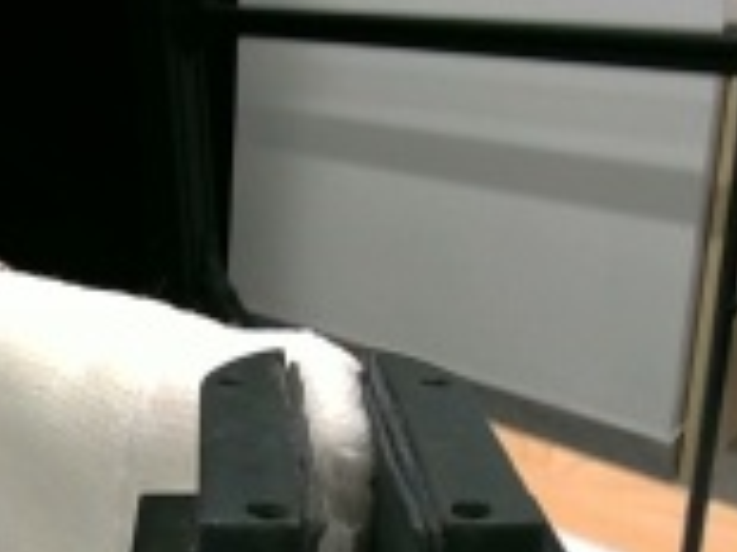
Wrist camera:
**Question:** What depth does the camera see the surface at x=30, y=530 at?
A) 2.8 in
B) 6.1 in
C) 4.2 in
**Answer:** B

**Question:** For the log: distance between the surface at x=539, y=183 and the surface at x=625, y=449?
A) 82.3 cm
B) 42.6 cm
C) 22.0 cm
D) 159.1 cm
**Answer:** B

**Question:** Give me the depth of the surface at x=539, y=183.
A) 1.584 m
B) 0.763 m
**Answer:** A

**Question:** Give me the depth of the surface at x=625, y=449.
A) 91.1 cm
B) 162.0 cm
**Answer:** B

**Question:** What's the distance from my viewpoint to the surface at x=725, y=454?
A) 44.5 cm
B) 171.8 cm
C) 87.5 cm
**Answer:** B

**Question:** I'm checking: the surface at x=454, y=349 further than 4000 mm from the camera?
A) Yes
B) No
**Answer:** B

